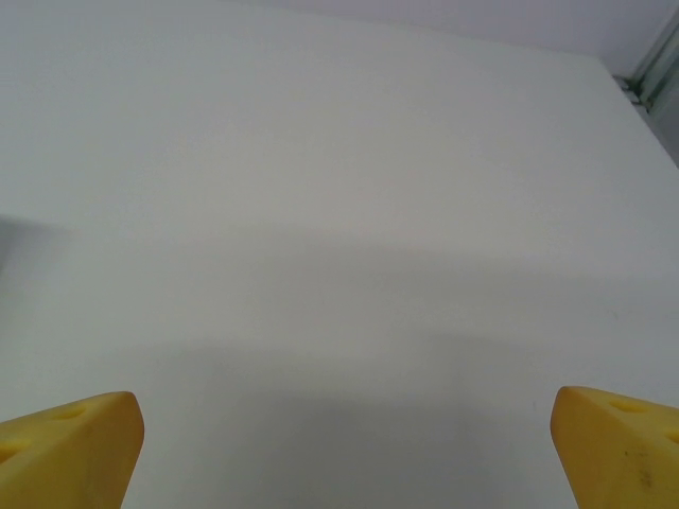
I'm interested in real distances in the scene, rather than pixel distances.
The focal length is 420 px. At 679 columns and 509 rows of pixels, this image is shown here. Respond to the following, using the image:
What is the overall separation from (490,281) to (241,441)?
15.3 centimetres

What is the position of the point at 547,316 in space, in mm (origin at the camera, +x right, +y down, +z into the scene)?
(110, 34, 221)

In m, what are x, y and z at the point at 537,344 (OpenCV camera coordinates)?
(0.099, 0.046, 0.209)

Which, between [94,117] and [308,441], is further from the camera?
[94,117]

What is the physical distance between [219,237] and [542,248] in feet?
0.634

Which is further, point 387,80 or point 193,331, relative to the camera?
point 387,80

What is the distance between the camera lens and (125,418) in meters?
0.088

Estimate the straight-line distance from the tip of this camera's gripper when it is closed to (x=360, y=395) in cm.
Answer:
9.0

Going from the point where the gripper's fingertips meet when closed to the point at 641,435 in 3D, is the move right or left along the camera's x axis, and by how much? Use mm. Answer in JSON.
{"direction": "right", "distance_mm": 49}

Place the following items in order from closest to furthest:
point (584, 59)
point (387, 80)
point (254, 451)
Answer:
point (254, 451)
point (387, 80)
point (584, 59)

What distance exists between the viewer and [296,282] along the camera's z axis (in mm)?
214

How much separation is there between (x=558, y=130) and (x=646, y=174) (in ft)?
0.246

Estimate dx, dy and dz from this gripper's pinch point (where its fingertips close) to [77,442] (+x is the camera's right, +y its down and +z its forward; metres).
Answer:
(-0.048, -0.002, -0.020)

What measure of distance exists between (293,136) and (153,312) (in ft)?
0.526

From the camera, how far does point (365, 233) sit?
0.797 ft

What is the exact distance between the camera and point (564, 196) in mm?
291

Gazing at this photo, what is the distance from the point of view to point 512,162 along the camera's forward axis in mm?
310

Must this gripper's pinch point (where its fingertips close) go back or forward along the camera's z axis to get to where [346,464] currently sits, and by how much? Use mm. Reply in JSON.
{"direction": "forward", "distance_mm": 67}

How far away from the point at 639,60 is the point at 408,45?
0.270m

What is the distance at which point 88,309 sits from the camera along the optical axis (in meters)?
0.189

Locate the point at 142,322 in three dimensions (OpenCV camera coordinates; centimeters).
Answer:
(-9.1, 3.1, 18.8)

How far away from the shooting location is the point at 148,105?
29.6cm

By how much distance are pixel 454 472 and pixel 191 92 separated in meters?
0.304

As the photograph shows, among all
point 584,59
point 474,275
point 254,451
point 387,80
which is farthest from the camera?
point 584,59

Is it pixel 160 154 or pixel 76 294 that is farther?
pixel 160 154

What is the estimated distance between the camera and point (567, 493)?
16.4cm

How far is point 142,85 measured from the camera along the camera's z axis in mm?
312
